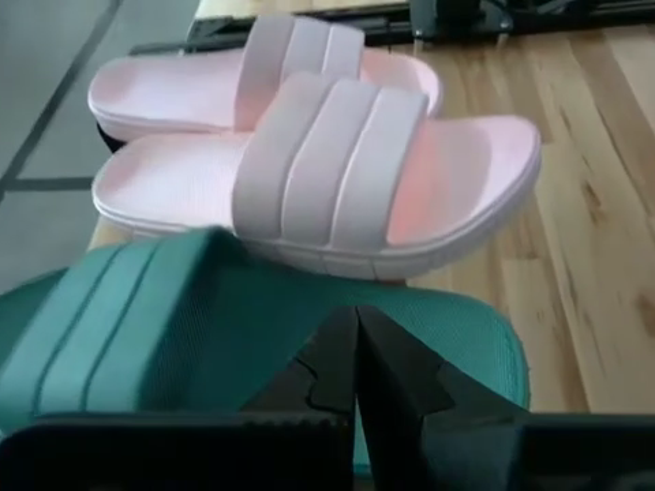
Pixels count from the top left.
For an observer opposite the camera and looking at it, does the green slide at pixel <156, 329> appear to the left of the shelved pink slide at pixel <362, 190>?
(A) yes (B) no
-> (B) no
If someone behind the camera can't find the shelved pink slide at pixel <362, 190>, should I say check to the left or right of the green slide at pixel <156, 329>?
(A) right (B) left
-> (A) right
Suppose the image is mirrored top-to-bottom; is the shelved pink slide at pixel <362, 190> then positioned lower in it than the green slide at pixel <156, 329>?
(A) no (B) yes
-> (B) yes
